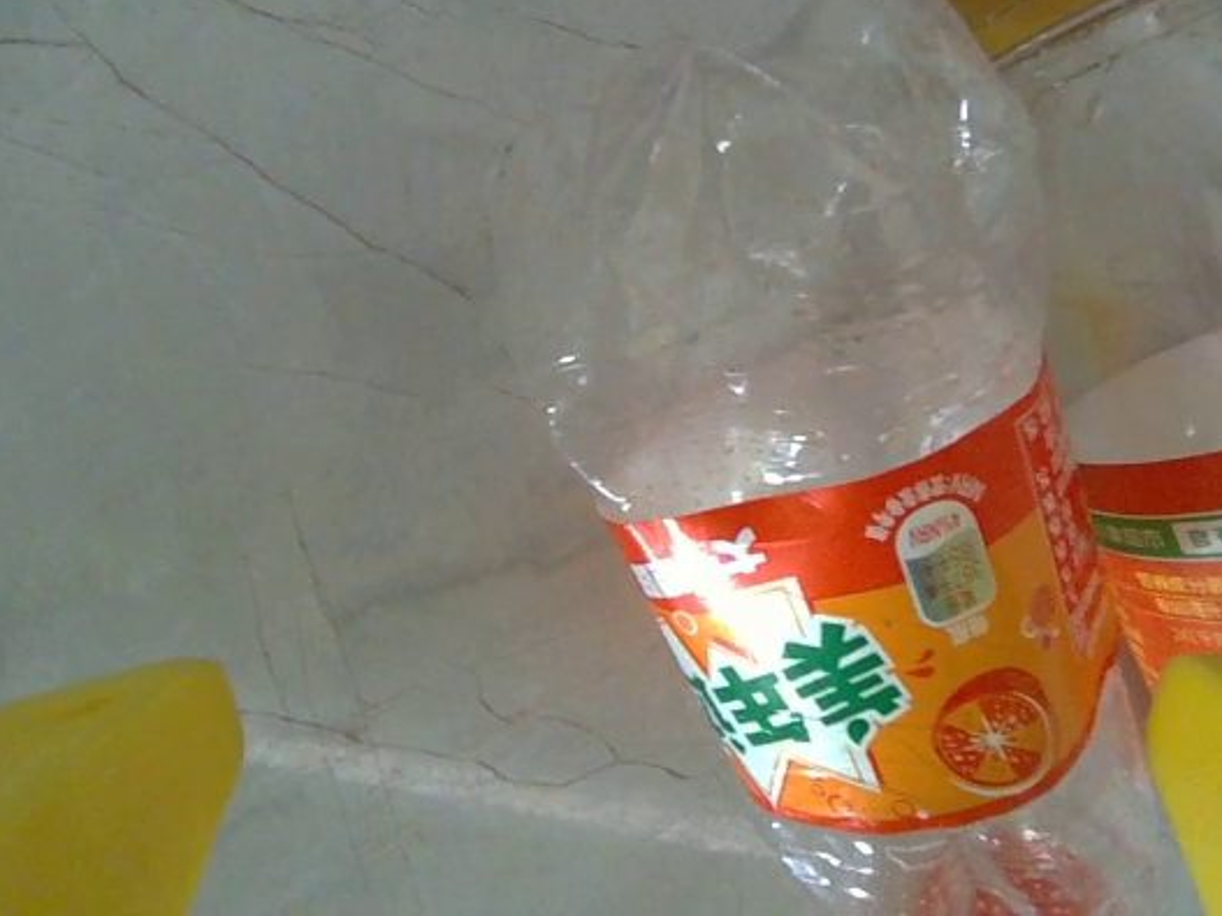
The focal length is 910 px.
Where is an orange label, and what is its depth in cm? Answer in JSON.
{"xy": [891, 638], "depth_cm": 9.3}
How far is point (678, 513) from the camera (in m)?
0.101
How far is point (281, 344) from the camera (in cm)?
12.8
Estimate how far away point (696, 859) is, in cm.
14.7
